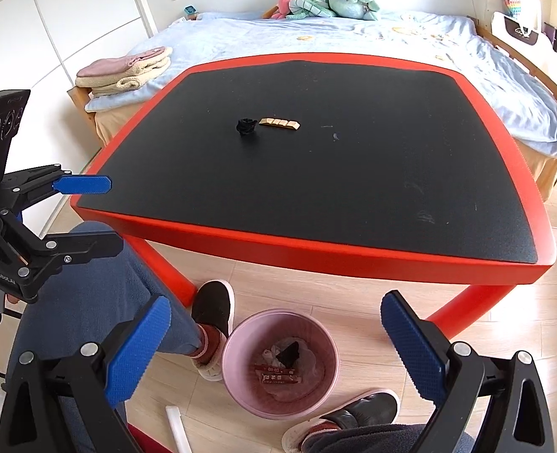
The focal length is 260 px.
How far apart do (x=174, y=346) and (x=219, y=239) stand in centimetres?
26.1

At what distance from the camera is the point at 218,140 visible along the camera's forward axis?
34.9 centimetres

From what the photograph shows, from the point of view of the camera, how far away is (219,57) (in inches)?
31.28

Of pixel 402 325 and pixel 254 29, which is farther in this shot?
pixel 254 29

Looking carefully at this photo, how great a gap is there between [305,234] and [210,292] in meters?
0.528

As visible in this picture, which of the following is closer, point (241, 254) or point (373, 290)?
point (241, 254)

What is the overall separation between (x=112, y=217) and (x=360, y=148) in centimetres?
33.6

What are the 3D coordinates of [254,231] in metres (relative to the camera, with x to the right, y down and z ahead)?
(-0.023, 0.005, 0.249)

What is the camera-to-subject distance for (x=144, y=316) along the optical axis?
8.5 centimetres

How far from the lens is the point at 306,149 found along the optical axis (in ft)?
1.010

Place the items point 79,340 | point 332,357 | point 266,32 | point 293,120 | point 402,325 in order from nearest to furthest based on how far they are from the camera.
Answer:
point 402,325 < point 79,340 < point 293,120 < point 332,357 < point 266,32

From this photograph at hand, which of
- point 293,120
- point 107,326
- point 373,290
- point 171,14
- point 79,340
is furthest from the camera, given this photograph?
point 171,14

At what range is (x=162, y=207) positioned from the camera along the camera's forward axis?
11.42 inches

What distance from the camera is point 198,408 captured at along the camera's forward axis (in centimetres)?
53.6

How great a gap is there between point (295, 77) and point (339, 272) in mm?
384

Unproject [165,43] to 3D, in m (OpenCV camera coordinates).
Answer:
(-0.517, -0.843, 0.891)

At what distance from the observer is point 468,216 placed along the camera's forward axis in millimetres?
218

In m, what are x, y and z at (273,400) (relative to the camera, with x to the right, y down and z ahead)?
(-0.009, 0.388, 0.486)

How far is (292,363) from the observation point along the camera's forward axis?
1.834 ft

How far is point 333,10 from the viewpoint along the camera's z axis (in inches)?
40.25

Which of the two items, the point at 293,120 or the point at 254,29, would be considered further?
the point at 254,29

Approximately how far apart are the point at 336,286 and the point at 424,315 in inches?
10.45

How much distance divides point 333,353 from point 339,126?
36.2 cm
